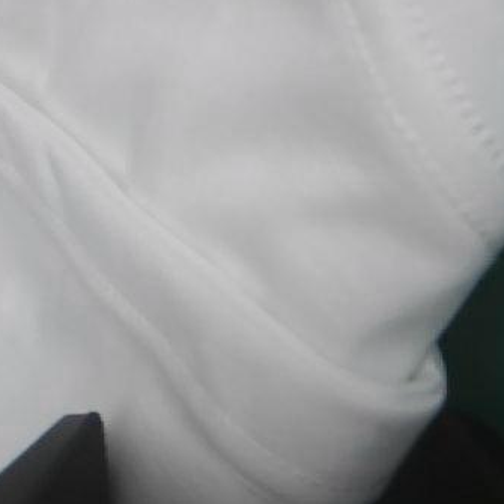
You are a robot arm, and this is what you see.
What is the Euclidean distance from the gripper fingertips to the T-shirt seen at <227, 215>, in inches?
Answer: 1.6
